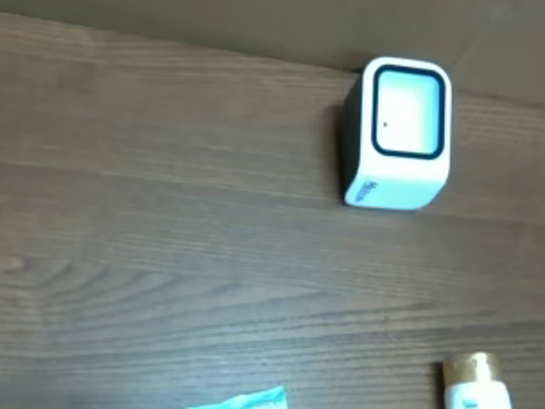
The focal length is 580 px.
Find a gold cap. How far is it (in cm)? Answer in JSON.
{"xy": [472, 366], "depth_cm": 50.7}
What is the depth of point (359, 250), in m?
0.56
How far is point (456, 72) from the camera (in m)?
0.64
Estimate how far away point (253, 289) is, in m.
0.52
